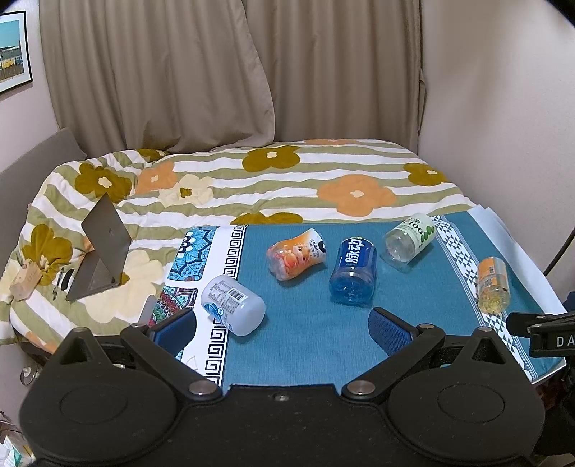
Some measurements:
Prompt: If the image were flipped horizontally, which would be further left, the orange-labelled cup at (493, 284) or the blue cup at (354, 273)?
Response: the orange-labelled cup

Prompt: To put a marker next to the blue cup at (354, 273) on the side farthest from the orange-labelled cup at (493, 284), should it go on the left or right of the blue cup at (354, 273) in the photo?
Response: left

Prompt: To shift a zoomed-in viewing window from the green-labelled cup at (410, 241) over to the orange cartoon cup at (297, 253), would the window move left or right?
Response: left

Prompt: Which thirds line could the green-labelled cup at (410, 241) reach without crossing the centre of the frame: left or right?
Response: right

